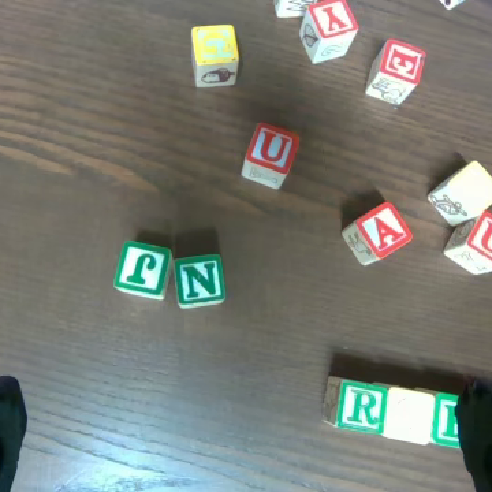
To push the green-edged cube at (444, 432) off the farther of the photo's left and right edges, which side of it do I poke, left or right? right
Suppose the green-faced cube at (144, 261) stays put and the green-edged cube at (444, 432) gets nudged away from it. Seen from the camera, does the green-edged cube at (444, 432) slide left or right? right
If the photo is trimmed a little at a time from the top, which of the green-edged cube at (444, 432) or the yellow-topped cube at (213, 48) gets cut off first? the yellow-topped cube
